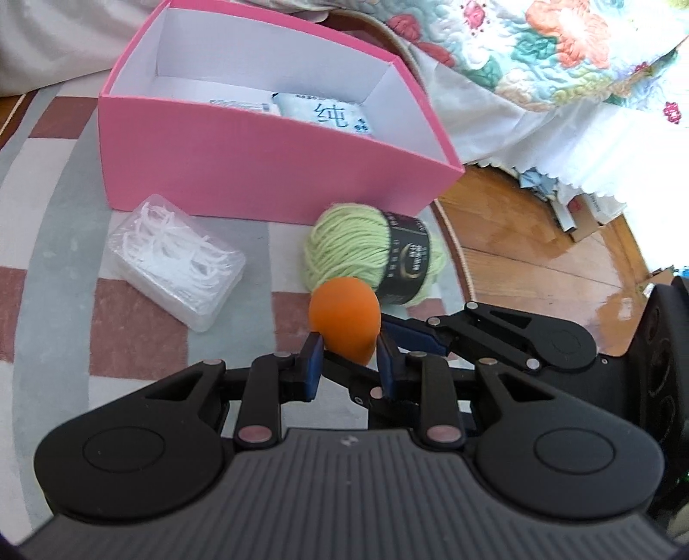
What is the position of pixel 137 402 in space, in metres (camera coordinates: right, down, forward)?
(-0.051, 0.033, 0.062)

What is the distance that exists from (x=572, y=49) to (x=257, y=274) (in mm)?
502

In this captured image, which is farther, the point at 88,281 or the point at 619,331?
the point at 619,331

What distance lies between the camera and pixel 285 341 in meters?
0.23

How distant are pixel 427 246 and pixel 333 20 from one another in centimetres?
34.4

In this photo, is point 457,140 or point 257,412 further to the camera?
point 457,140

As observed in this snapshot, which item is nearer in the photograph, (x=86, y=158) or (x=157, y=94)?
(x=86, y=158)

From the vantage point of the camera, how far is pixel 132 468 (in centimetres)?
4.2

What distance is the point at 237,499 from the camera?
42 millimetres

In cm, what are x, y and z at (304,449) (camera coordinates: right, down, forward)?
(-0.8, 3.6, 5.6)

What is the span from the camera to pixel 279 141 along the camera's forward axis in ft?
0.63

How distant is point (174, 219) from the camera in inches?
7.84

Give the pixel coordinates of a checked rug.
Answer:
(56, 241)

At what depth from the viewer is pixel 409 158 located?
0.23m

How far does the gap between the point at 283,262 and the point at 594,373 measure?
0.774 feet

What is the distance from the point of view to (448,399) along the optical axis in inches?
2.88

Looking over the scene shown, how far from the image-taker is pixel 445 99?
1.300 ft

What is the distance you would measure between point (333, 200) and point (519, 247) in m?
0.42
